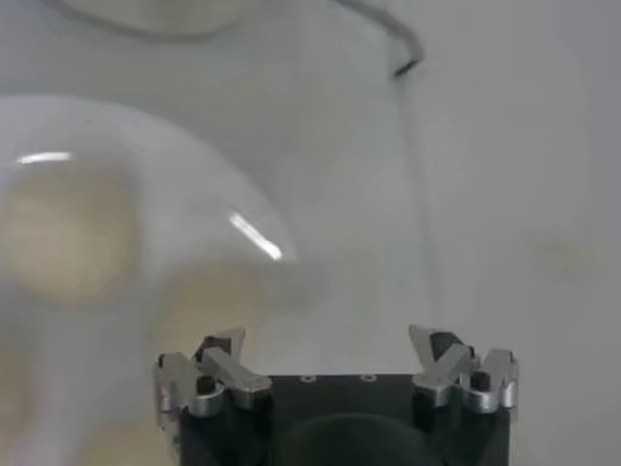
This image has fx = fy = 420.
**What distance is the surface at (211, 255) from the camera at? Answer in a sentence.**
The range from the camera to the surface at (211, 255) is 31.1 centimetres.

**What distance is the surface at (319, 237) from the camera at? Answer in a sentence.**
The range from the camera to the surface at (319, 237) is 37.6 centimetres.

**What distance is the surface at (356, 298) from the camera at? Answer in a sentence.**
The range from the camera to the surface at (356, 298) is 38.8 centimetres.

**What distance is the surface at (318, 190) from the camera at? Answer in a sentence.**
The range from the camera to the surface at (318, 190) is 38.8 centimetres.

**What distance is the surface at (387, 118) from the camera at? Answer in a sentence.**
The range from the camera to the surface at (387, 118) is 46.5 centimetres.

